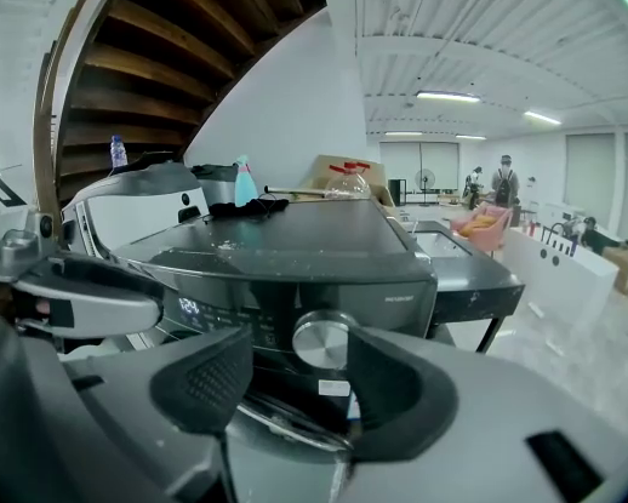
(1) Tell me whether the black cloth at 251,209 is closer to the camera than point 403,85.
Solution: yes
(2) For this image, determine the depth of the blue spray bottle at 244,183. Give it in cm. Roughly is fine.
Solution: 55 centimetres
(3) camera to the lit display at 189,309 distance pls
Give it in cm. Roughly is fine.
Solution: 21 centimetres
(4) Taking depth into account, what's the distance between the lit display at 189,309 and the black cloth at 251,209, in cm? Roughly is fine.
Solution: 37 centimetres
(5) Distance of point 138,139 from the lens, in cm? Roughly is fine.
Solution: 94 centimetres
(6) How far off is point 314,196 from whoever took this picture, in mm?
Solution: 998 millimetres
